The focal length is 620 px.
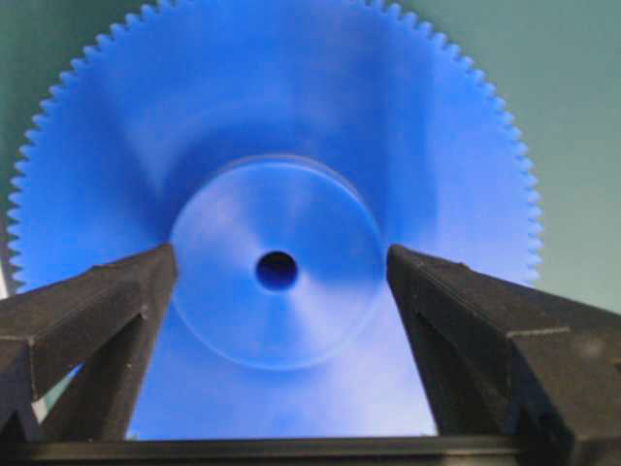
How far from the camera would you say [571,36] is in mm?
184

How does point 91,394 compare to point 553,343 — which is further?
point 91,394

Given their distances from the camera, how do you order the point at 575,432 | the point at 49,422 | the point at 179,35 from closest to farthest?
the point at 575,432, the point at 49,422, the point at 179,35

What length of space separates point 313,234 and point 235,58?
54 millimetres

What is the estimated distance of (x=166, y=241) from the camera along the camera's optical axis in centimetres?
18.3

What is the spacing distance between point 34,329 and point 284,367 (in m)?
0.095

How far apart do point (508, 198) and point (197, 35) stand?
0.102m

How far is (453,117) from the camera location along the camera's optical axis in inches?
6.95

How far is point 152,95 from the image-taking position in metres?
0.173

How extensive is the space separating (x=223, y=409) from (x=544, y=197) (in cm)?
12.2

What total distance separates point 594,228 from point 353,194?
0.279 ft

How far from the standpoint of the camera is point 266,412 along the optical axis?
19.3cm

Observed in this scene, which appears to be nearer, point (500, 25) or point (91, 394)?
point (91, 394)

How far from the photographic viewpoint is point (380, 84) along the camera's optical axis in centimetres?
17.4

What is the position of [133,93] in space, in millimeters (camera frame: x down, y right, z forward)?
(-38, -46, 173)

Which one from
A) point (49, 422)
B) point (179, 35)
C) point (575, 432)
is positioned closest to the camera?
point (575, 432)

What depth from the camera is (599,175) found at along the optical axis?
19.6cm

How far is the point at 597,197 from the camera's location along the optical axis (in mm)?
197

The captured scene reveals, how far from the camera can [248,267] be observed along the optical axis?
0.177 metres

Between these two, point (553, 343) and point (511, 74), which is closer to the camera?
point (553, 343)

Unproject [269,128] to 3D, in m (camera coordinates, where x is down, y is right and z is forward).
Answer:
(-0.029, -0.008, 0.176)

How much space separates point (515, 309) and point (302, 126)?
0.293ft

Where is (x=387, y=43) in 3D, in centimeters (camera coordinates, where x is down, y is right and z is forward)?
(-5.2, 2.5, 17.1)
